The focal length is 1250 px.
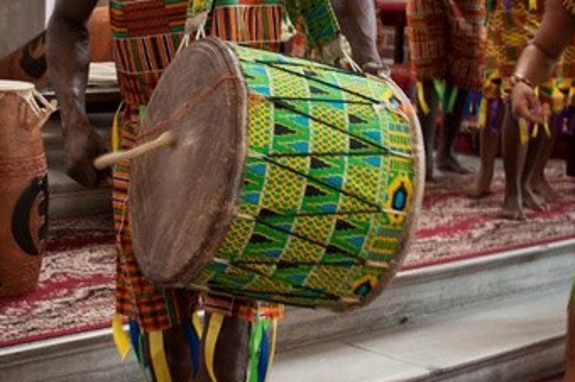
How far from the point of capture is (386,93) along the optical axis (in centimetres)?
214

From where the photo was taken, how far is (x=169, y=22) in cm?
227

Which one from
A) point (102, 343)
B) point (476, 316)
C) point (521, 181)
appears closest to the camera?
point (102, 343)

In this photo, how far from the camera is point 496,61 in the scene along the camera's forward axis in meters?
5.24

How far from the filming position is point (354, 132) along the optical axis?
6.80 feet

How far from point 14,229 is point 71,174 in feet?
3.97

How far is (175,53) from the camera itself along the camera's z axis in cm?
225

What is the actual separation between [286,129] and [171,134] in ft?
0.61

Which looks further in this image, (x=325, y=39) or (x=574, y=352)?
(x=574, y=352)

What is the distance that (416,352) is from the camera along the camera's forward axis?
3.67 m

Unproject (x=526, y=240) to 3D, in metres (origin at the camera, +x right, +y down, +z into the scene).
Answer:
(0.88, 0.18, 4.61)

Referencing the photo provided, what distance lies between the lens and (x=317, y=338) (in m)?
3.66

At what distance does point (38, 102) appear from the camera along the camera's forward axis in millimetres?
3870

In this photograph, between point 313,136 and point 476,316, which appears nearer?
point 313,136

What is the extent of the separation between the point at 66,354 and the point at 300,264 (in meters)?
1.20

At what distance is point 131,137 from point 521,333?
6.46 ft

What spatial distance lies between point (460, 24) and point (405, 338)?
2.10 metres

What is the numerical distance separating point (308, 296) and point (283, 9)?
0.65 metres

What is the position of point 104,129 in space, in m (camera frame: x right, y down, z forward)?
(-0.72, -0.24, 4.94)

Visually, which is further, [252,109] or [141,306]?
[141,306]

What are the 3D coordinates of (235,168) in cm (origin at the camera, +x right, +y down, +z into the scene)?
(-8, -4, 193)

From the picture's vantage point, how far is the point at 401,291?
12.9 ft

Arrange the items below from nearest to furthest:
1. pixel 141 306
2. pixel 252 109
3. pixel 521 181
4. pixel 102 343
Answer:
pixel 252 109
pixel 141 306
pixel 102 343
pixel 521 181
